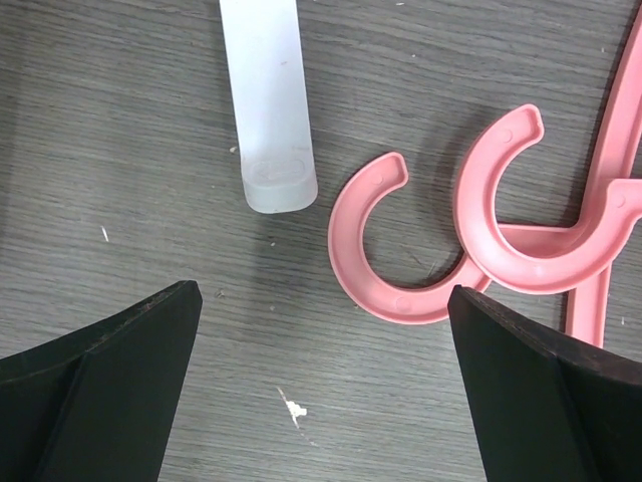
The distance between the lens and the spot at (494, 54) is 7.3 inches.
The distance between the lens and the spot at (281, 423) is 8.3 inches.
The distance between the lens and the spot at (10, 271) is 7.7 inches.
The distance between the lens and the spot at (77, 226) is 7.6 inches.
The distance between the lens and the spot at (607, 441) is 2.5 inches.
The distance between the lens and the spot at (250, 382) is 8.2 inches.
